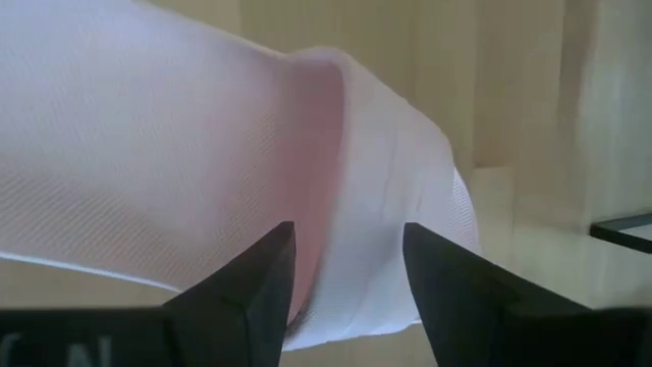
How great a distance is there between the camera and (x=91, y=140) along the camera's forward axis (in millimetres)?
103

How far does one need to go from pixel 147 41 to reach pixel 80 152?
0.042 meters

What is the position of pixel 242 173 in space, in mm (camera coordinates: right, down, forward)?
(-32, -3, 125)

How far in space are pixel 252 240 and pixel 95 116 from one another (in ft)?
0.213

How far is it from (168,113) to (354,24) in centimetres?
9.8

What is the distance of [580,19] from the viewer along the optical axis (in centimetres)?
24.3

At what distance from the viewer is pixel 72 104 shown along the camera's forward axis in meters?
0.101

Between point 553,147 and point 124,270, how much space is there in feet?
0.907

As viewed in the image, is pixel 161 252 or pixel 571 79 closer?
pixel 161 252

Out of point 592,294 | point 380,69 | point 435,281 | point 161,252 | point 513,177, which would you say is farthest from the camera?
point 592,294

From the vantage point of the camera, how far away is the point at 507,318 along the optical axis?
0.061 metres

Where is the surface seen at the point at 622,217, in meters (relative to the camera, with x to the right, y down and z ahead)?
(0.273, 0.032, 0.304)

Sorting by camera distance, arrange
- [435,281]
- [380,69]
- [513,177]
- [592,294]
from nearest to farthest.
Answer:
1. [435,281]
2. [380,69]
3. [513,177]
4. [592,294]

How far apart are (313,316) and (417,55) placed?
5.71 inches

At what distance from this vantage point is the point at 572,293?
0.278 metres

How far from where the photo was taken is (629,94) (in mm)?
286

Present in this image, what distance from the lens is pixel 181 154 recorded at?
115mm

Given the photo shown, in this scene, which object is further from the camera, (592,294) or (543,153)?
(592,294)

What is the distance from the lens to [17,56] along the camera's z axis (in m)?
0.097

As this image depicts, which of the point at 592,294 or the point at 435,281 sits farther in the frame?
the point at 592,294

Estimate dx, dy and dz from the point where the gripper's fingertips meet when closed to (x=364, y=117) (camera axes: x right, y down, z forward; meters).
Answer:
(0.002, -0.041, 0.005)

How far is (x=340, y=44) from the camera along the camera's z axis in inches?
6.27

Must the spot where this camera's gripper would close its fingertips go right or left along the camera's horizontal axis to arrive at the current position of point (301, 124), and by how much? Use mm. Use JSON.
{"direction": "left", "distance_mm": 21}

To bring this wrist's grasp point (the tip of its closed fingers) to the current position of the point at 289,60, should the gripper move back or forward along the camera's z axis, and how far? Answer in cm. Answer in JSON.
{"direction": "forward", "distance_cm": 2.3}

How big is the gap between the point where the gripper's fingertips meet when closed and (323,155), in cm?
3.7

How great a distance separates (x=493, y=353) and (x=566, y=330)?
2.2cm

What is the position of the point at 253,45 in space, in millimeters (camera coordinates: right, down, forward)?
(-29, -53, 129)
